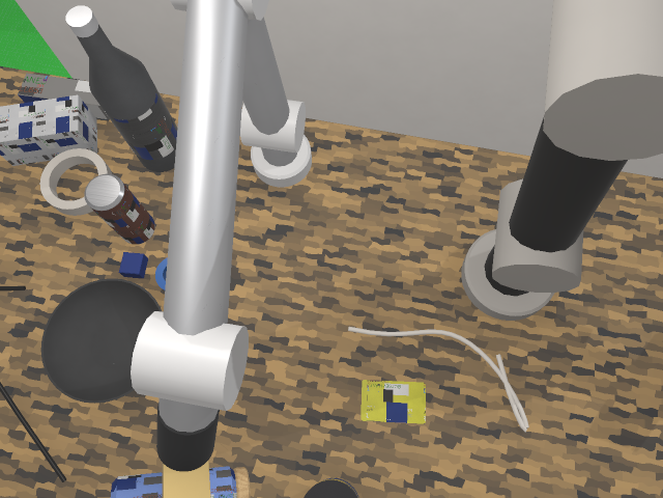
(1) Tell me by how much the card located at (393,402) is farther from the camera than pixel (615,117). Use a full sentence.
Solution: The range offset of the card located at (393,402) beyond pixel (615,117) is 0.417 m.
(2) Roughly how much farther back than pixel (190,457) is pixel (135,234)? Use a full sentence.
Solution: The depth of pixel (135,234) exceeds that of pixel (190,457) by 0.301 m.
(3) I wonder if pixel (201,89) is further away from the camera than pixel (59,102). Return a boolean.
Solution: False
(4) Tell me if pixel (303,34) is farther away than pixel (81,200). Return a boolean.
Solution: True
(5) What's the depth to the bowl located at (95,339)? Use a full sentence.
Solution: Relative to the camera, the bowl located at (95,339) sits at a depth of 0.833 m.
